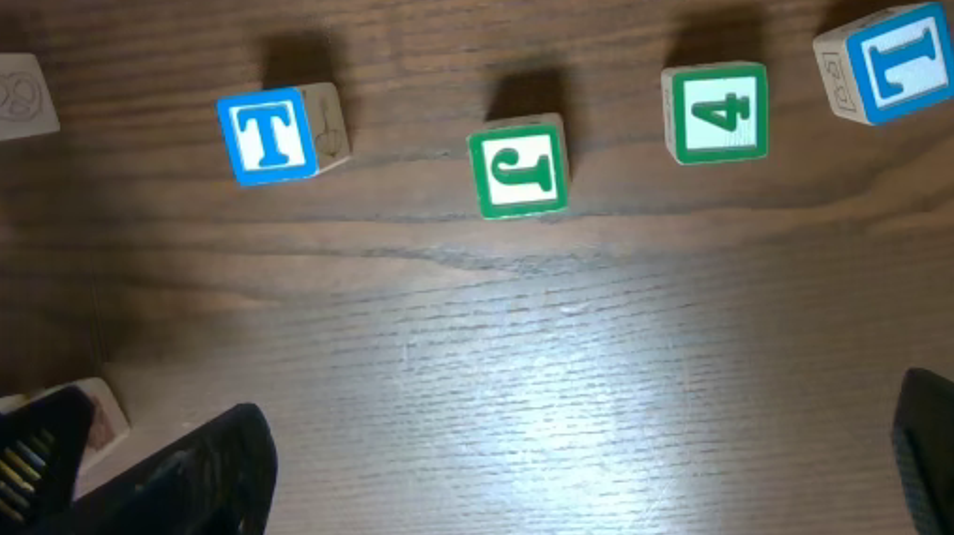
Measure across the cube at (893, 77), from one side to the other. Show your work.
Actual size ≈ 3.3 cm
Edges: (873, 16), (906, 114)
Size in pixels = √((906 - 873)² + (114 - 16)²) = 103 px
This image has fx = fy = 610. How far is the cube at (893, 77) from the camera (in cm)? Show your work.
Distance = focal length · actual size / size in pixels = 610 · 3.3 / 103 = 19.5 cm
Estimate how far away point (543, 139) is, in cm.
20.1
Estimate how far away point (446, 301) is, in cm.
25.1
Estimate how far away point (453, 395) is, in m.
0.263
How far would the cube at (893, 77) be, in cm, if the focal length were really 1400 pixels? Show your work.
Distance = focal length · actual size / size in pixels = 1400 · 3.3 / 103 = 44.9 cm
